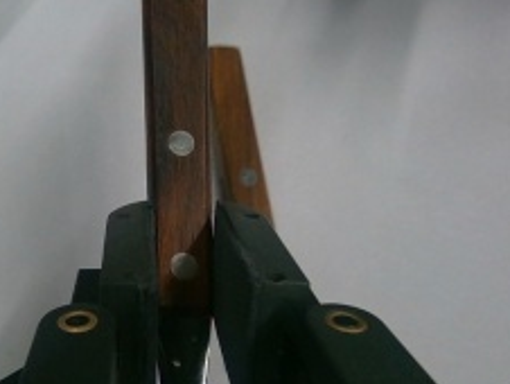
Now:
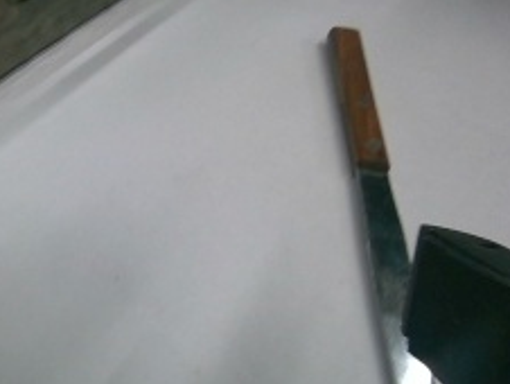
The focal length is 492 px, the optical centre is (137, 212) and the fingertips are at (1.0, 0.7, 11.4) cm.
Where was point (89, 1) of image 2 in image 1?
out of view
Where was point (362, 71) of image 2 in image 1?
[245, 122]
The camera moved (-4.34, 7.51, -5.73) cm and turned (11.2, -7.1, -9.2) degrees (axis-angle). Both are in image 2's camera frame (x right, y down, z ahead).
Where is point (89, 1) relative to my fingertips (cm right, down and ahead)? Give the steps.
In image 1: out of view, so can't triangulate
Depth by eye ≈ 24.9 cm
Right of the camera = (x - centre x) × depth / focal length = (89 - 137) × 24.9 / 492 = -2.4 cm
Down from the camera = (y - centre y) × depth / focal length = (1 - 212) × 24.9 / 492 = -10.7 cm
From the fingertips = (right, down, depth) - fingertips = (-2.4, -10.7, 24.9) - (1.0, 0.7, 11.4) = (-3.4, -11.4, 13.5) cm
Between the fingers? no
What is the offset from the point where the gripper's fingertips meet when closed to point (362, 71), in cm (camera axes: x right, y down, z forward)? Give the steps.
In image 1: (245, 122)
Lens distortion: small
Corrected for the turn = (245, 122) rotated by (-11.2, 7.1, 9.2) degrees = (315, 241)
Parallax in y = 241 - 71 = 170 px
Pixels from centre = 241 - 212 = 29 px
Depth = (focal length × move down - pixels from centre × move ahead) / parallax = (492 × 7.51 - 29 × (-5.73)) / 170 = (3694.92 - (-166.17)) / 170 = 3861.09 / 170 = 22.7 cm
Right of the camera = (x - centre x) × depth / focal length = (362 - 137) × 22.7 / 492 = 10.4 cm
Down from the camera = (y - centre y) × depth / focal length = (71 - 212) × 22.7 / 492 = -6.5 cm
From the fingertips = (right, down, depth) - fingertips = (10.4, -6.5, 22.7) - (1.0, 0.7, 11.4) = (9.4, -7.2, 11.3) cm
Between the fingers? no
